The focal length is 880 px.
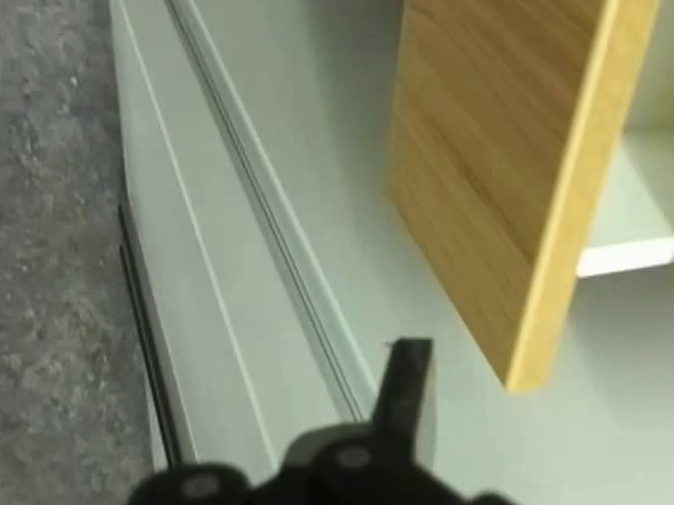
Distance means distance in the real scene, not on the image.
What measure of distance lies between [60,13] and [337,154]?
58.7cm

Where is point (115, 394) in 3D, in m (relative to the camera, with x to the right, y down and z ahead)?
(-0.332, 0.219, 1.435)

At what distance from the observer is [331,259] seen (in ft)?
1.729

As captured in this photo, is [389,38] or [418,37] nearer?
[418,37]

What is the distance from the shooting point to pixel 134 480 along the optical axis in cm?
155.0

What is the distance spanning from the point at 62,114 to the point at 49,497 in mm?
687

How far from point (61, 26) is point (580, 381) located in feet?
2.808

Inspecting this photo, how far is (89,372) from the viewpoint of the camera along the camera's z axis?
1399 millimetres

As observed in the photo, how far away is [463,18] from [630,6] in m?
0.098

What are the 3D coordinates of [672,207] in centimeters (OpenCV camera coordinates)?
(14.9, -2.0, 37.2)

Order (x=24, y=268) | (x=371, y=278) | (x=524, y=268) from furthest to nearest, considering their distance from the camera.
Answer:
1. (x=24, y=268)
2. (x=371, y=278)
3. (x=524, y=268)

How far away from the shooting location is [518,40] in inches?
11.73

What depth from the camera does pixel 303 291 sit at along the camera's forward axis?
0.507 meters

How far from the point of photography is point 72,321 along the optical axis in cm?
133.9

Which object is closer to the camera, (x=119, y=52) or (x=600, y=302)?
(x=600, y=302)

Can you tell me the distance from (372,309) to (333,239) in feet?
0.233

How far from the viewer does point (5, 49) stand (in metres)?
1.091

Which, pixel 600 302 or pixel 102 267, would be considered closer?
pixel 600 302

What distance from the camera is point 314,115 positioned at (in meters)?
0.671

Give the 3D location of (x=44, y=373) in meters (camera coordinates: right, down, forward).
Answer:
(-0.417, 0.178, 1.380)

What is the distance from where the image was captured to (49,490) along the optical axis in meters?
1.513

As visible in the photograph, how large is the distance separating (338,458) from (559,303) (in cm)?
21.8

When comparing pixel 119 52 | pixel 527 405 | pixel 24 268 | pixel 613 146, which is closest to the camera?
pixel 613 146
